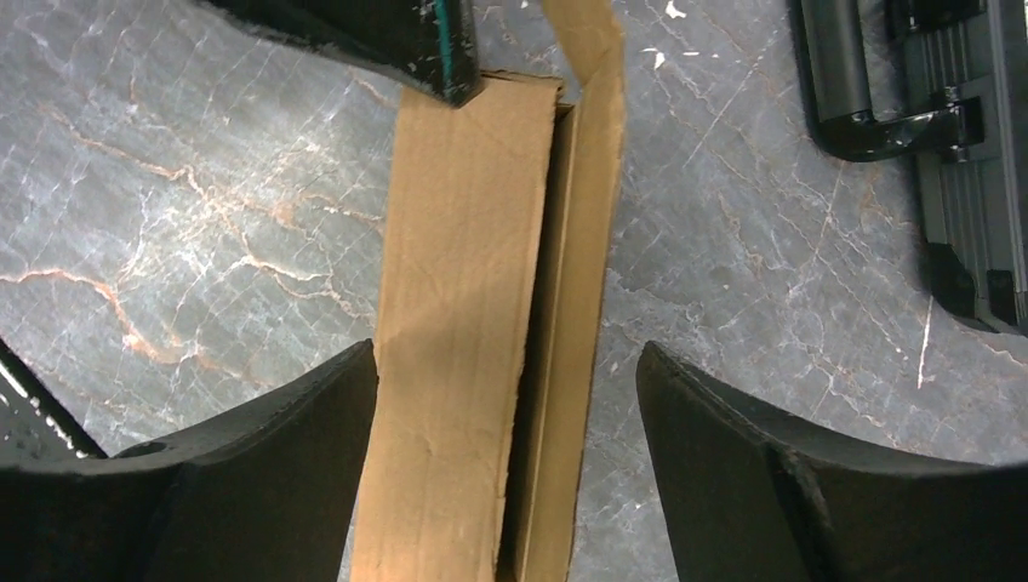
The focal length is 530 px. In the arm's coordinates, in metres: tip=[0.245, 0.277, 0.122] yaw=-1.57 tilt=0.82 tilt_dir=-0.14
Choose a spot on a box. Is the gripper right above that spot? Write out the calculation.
Box: at (490, 297)
Where the gripper would land: (498, 341)
Gap right in the picture ≈ -0.002 m
Gap up in the picture ≈ 0.014 m
Picture right, in the arm's axes = (cos(yaw), sin(yaw)) = (cos(-1.57), sin(-1.57)) = (0.001, -1.000)
Picture up, in the arm's axes = (-sin(yaw), cos(yaw)) = (1.000, 0.001)
Move = gap right × picture right + gap up × picture up = -0.002 × (0.001, -1.000) + 0.014 × (1.000, 0.001) = (0.014, 0.002) m
New position = tip + move = (0.245, 0.277) + (0.014, 0.002) = (0.259, 0.279) m
Distance to move = √(0.014² + 0.002²) = 0.014 m
Lined up (within 0.02 m)? 0.014 < 0.02, so yes
